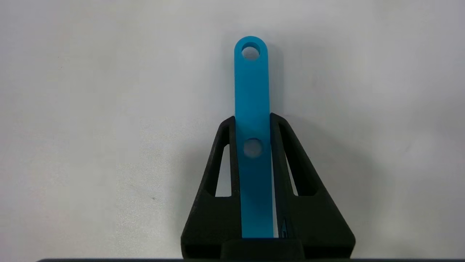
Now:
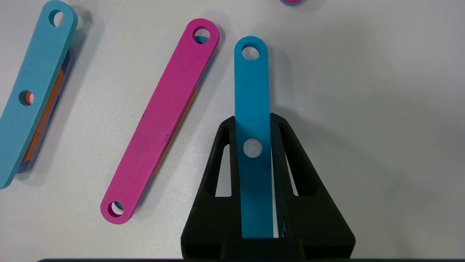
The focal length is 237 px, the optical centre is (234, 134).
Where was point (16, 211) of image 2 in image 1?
out of view
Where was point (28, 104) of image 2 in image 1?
out of view
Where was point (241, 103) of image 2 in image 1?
moved
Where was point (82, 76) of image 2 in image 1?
out of view
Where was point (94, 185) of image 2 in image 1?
out of view
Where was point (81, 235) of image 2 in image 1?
out of view
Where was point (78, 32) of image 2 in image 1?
out of view
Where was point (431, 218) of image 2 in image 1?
out of view
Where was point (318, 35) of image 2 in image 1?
out of view
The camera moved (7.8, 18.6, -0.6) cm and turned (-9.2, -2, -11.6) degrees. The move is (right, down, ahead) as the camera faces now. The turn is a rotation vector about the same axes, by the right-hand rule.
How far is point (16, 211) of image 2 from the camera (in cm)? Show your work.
Match in image 1: out of view, so can't triangulate
Estimated depth: about 15.4 cm
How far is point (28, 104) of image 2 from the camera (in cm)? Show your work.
Match in image 1: out of view, so can't triangulate
Estimated depth: about 14.2 cm
